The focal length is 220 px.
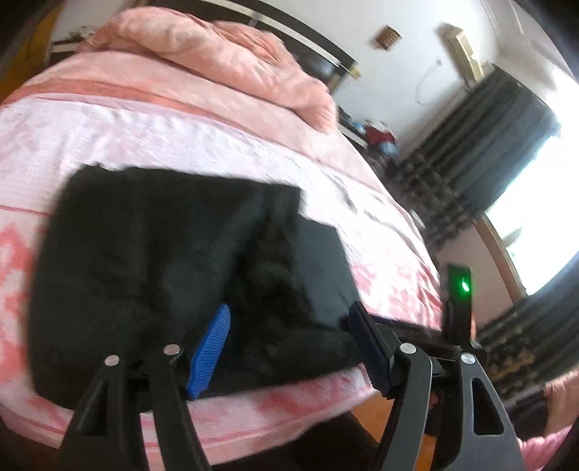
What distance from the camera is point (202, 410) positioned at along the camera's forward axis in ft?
0.455

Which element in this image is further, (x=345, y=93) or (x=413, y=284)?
(x=345, y=93)

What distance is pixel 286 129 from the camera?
2.343 ft

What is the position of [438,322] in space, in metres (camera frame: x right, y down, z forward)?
(0.461, 0.236, 0.543)

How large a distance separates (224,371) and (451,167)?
2.848 metres

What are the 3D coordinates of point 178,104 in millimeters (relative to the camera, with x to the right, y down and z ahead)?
(-279, -357, 427)

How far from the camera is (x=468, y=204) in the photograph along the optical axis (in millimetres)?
1816

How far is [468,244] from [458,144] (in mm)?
1195

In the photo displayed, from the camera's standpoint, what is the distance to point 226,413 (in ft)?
0.483

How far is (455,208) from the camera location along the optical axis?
6.390 feet

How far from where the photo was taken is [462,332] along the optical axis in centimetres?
17.2

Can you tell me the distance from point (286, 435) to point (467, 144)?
9.694 feet

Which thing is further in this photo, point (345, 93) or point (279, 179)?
point (345, 93)

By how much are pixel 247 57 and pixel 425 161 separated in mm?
2483

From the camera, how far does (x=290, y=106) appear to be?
886mm

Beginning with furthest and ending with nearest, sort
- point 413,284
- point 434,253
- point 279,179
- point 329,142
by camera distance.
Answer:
1. point 434,253
2. point 329,142
3. point 413,284
4. point 279,179

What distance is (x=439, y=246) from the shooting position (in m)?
2.091
